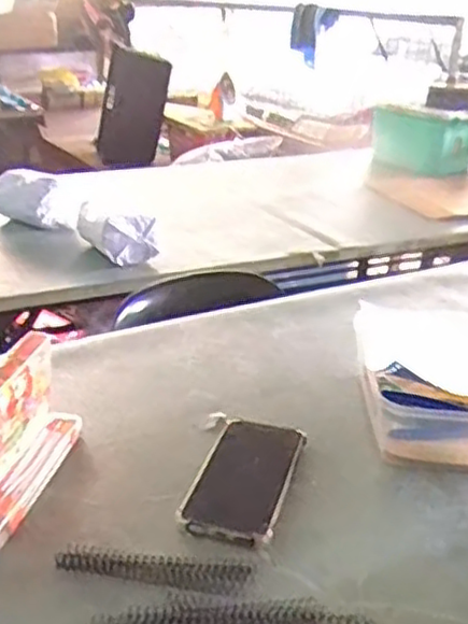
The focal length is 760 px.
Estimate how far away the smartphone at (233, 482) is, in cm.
68.4
